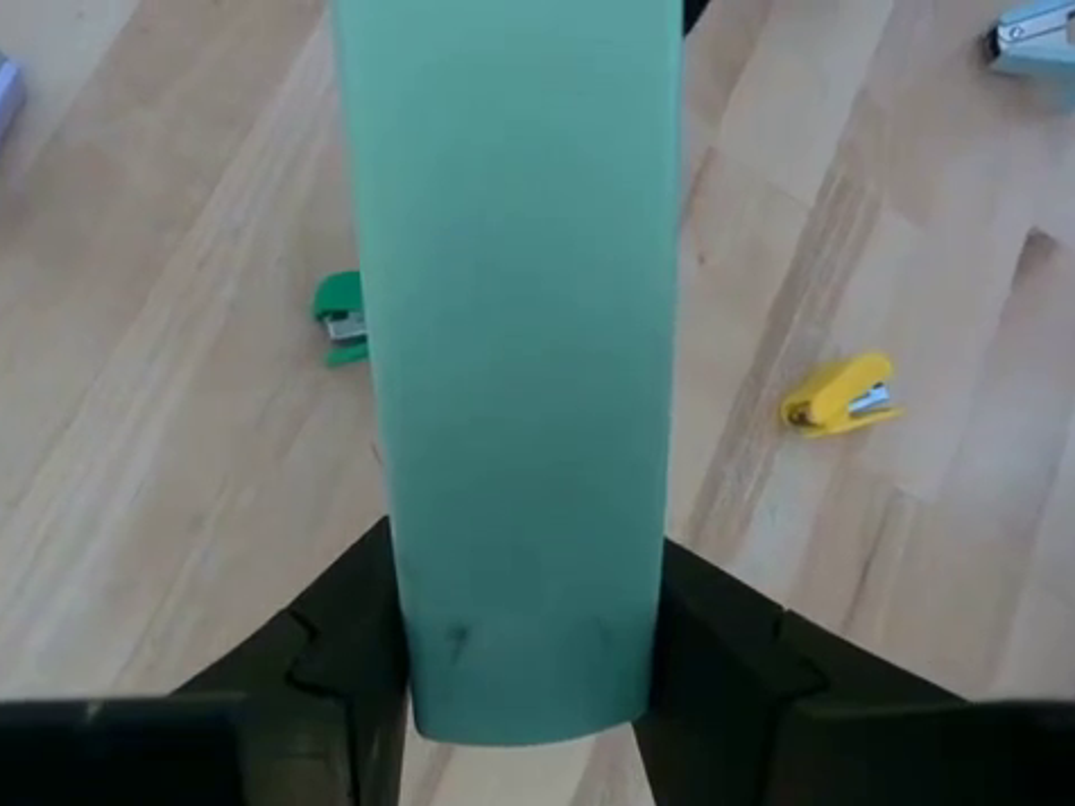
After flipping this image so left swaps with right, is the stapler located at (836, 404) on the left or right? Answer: left
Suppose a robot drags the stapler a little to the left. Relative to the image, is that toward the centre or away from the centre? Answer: toward the centre
